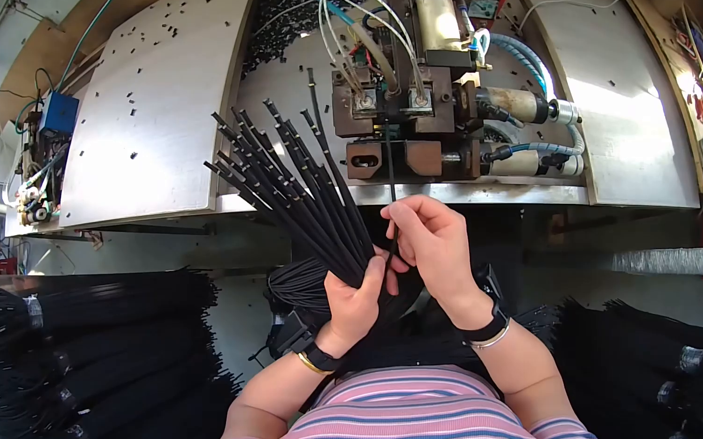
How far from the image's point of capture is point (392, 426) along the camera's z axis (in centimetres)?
20.8

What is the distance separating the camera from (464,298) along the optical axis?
0.856 feet

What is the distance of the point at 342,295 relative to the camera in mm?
301

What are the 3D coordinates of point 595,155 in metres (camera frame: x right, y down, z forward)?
(0.336, -0.095, 0.282)

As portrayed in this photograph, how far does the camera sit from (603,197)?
27.5 cm

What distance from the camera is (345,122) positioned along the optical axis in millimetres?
272

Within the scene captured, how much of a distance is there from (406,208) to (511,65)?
1.289 feet

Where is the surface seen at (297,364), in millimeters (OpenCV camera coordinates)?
(-71, 185, 329)

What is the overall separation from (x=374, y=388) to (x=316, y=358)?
90mm

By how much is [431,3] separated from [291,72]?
297 mm

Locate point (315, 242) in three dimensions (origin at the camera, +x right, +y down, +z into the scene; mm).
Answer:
(-31, 20, 244)

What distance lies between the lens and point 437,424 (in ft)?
0.660

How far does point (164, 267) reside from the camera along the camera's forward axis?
1200 millimetres

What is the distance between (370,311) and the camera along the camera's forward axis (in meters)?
0.302

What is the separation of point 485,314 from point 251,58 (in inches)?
23.19

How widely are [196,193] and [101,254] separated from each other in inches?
62.71

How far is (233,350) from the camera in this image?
1.069 m

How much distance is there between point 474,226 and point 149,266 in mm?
1499
